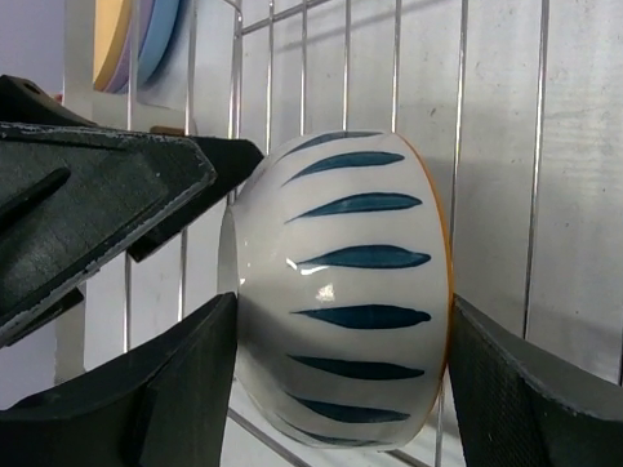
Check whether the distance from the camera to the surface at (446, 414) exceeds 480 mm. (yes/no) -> No.
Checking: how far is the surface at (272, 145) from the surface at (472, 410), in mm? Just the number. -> 227
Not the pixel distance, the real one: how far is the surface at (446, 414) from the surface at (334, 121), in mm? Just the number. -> 152
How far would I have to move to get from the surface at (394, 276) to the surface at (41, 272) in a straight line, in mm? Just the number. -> 89
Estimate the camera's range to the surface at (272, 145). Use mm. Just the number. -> 311
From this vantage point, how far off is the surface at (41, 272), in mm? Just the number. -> 132
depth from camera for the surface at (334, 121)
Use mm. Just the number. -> 265
